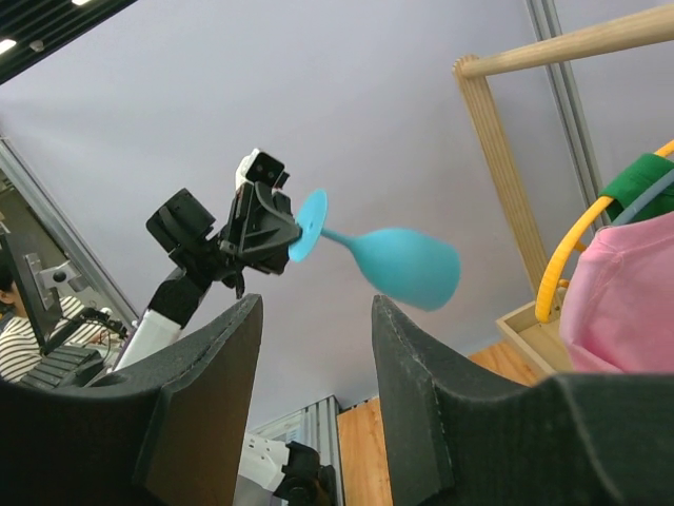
1. For my depth test, please say which of the surface at x=153, y=57 and the surface at x=507, y=356 is the farther object.
the surface at x=507, y=356
2. When you look at this picture and think about how far things are from the camera, which would you say is nearer, the surface at x=178, y=244 or the surface at x=90, y=273?
the surface at x=178, y=244
3. Tell me if the surface at x=377, y=417 is beyond 200 cm from the camera.
no
4. The surface at x=340, y=300 is how far from the camera?
93.9 cm
5. Work out how far the surface at x=507, y=356 is from the surface at x=178, y=244.
71.0 cm
6. What distance separates the surface at x=652, y=206 from the camera?
29.2 cm
7. Q: distance between the surface at x=652, y=206 and the surface at x=90, y=273?
94.1 cm
